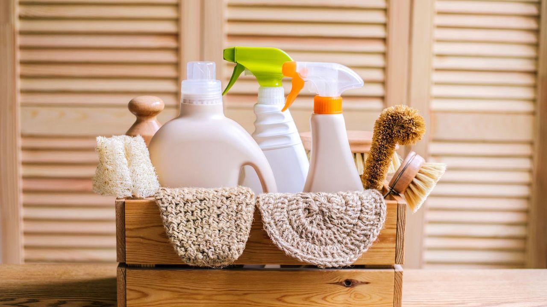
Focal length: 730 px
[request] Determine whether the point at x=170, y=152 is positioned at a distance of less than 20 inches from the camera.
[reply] No.
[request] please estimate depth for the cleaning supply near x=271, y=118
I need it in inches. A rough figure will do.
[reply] Looks like 39 inches.
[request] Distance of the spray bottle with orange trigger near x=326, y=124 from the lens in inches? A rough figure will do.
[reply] About 36 inches.
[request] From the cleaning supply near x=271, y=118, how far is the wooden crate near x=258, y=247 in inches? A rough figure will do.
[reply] Best guess: 7 inches.
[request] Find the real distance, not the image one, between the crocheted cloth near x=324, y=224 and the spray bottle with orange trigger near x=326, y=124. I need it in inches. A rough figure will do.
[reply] About 5 inches.
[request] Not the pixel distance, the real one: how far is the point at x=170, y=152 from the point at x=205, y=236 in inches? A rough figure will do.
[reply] My estimate is 5 inches.
